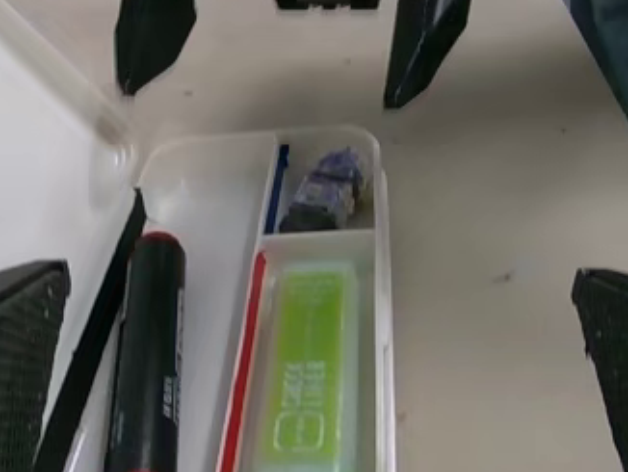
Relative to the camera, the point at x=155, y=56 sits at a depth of 0.248 m.
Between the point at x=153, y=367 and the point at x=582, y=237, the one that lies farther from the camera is the point at x=582, y=237.
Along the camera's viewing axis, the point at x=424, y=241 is 0.248 m out.
